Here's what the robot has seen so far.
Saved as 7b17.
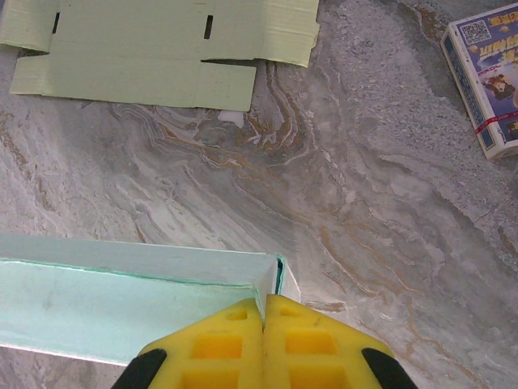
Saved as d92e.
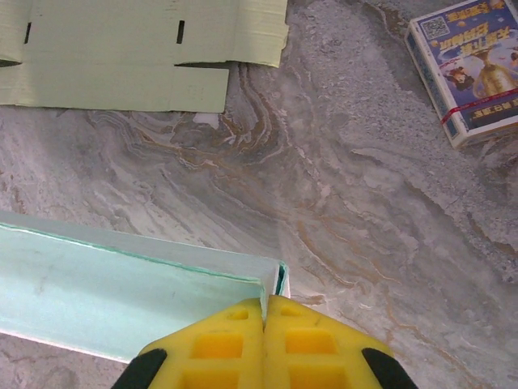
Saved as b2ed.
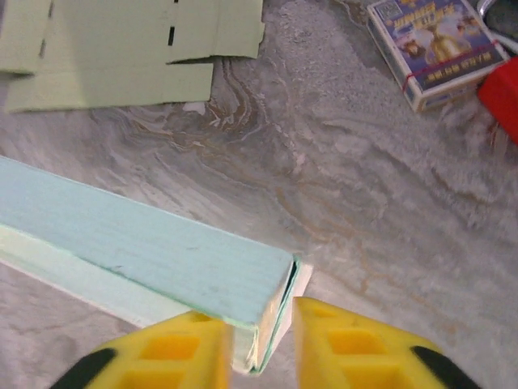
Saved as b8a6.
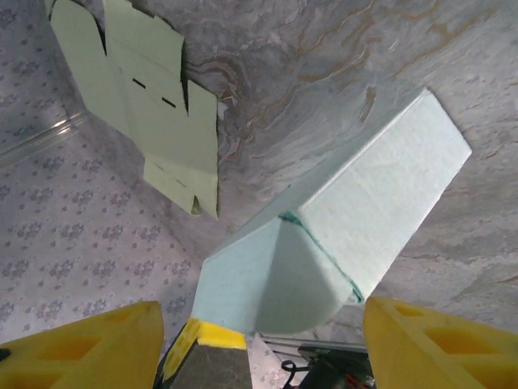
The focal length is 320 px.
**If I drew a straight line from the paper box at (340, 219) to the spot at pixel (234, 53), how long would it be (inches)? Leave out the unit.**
6.8

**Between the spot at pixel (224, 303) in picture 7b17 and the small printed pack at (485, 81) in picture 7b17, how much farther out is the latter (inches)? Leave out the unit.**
3.5

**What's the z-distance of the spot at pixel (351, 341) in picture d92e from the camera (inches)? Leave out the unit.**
2.6

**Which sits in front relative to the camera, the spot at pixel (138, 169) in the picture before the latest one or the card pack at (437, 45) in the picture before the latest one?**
card pack at (437, 45) in the picture before the latest one

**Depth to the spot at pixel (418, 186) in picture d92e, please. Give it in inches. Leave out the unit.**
7.9

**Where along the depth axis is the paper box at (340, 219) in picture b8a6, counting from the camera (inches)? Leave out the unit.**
4.3

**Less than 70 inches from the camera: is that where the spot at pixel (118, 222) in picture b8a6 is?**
yes

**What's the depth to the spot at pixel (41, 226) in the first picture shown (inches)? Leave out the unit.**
9.9

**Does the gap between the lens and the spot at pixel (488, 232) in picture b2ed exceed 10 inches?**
no

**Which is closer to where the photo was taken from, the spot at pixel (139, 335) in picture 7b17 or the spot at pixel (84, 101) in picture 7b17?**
spot at pixel (139, 335) in picture 7b17

